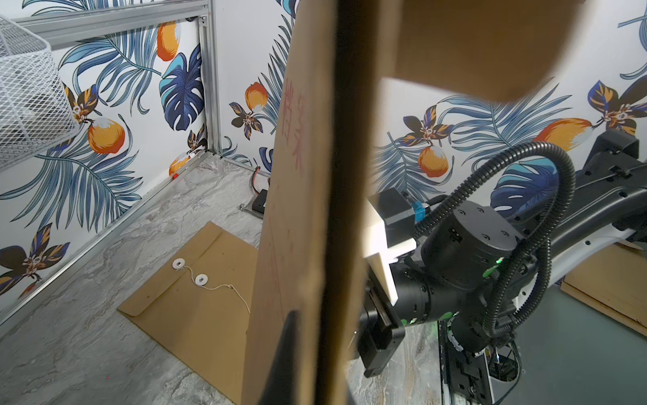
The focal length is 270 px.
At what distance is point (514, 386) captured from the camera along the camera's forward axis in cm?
52.4

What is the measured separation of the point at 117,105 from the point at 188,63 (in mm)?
228

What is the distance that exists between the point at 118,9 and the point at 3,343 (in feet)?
1.77

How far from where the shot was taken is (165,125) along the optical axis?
0.67 meters

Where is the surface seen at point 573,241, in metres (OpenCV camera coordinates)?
(0.287, 0.040, 0.334)

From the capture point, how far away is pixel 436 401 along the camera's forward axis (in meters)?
0.51

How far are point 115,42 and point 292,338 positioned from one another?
63.3 centimetres

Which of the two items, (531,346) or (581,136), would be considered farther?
(531,346)

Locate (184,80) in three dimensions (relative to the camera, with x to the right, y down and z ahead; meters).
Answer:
(-0.374, -0.306, 0.678)

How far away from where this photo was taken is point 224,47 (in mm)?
691

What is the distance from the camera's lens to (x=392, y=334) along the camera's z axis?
0.25m

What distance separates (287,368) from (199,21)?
804 mm

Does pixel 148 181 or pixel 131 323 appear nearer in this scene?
pixel 131 323

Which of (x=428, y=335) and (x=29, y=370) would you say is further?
(x=428, y=335)

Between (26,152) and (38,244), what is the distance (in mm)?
285

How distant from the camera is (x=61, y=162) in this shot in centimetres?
45.6

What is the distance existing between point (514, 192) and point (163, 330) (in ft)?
2.66

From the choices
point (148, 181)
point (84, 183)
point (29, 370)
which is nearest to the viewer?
point (29, 370)

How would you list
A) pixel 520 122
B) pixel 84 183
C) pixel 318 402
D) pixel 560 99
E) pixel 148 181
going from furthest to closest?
pixel 148 181 > pixel 520 122 > pixel 560 99 > pixel 84 183 > pixel 318 402

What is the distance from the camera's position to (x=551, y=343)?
0.63m

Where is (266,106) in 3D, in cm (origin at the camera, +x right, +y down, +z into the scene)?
(-16.9, -26.4, 76.3)

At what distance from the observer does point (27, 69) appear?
0.26 meters

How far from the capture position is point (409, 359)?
0.55 m
